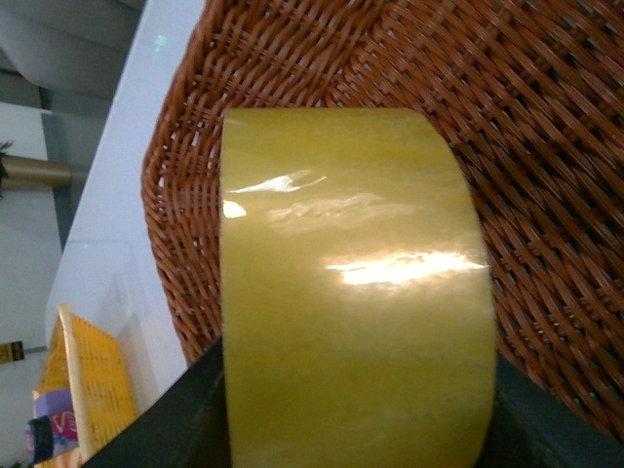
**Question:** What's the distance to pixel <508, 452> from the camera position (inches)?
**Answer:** About 3 inches.

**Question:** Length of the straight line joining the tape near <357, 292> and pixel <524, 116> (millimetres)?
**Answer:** About 101 millimetres.

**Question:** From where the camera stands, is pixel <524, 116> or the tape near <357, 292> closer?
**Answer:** The tape near <357, 292>.

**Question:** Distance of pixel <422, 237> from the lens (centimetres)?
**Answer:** About 7 centimetres.

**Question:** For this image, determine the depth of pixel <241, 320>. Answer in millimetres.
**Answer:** About 64 millimetres.

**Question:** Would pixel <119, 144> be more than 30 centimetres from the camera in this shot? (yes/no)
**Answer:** Yes.

